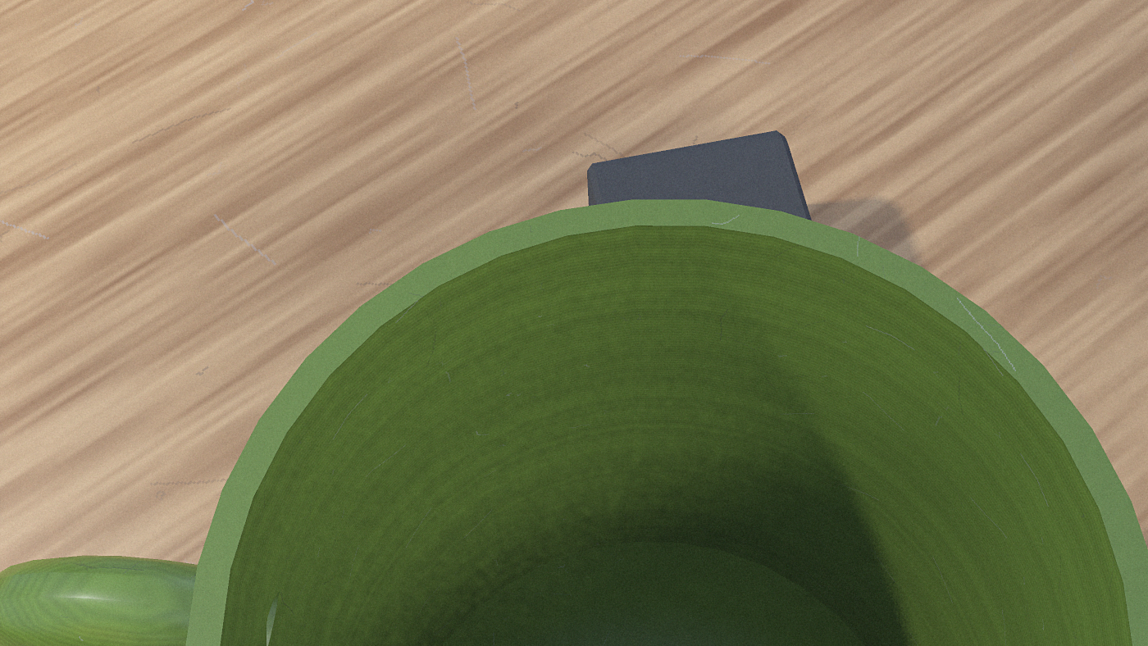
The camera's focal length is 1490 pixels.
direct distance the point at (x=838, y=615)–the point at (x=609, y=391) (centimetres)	6.7
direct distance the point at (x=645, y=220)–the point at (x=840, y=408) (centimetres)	3.9
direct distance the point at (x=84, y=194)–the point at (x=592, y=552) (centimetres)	11.4
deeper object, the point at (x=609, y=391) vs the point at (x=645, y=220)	point at (x=609, y=391)
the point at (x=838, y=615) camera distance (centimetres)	22.4
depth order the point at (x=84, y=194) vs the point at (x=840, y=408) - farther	point at (x=84, y=194)
